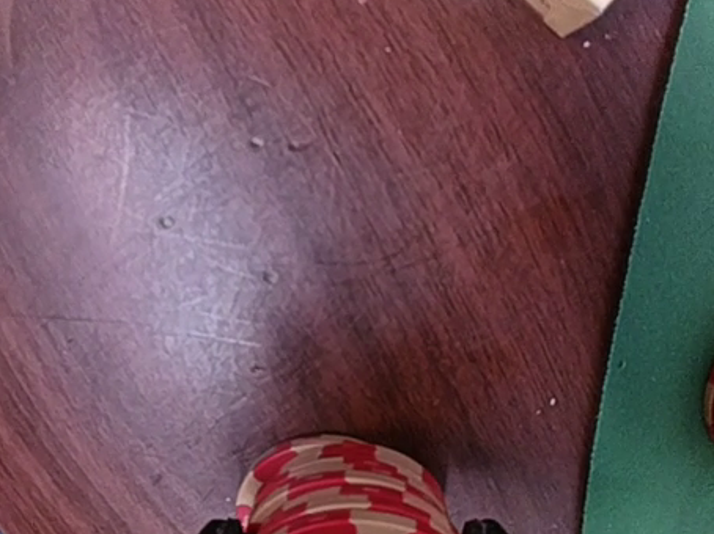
Looking through the camera, the spot at (13, 55) is about 93 millimeters away.
The distance from the camera to the spot at (621, 526) is 109 millimeters.
Seen from the camera, the spot at (305, 19) lies at a depth of 92 millimeters.
